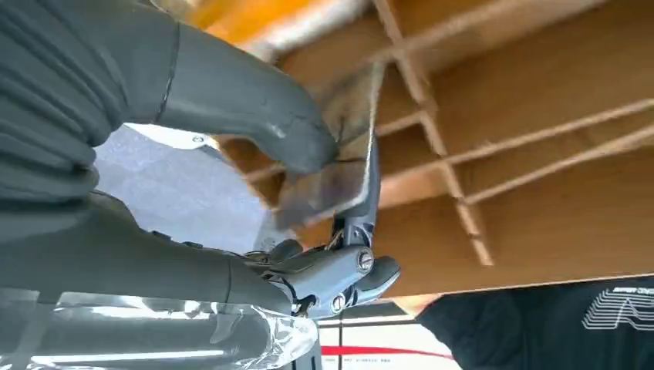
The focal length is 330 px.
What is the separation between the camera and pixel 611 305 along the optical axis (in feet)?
2.014

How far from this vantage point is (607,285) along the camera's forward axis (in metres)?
0.630

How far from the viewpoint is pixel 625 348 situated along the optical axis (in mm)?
582

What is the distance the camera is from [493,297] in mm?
614

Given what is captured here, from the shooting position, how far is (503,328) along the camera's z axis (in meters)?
0.594

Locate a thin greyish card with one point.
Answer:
(328, 190)

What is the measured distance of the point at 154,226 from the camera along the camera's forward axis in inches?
107.83
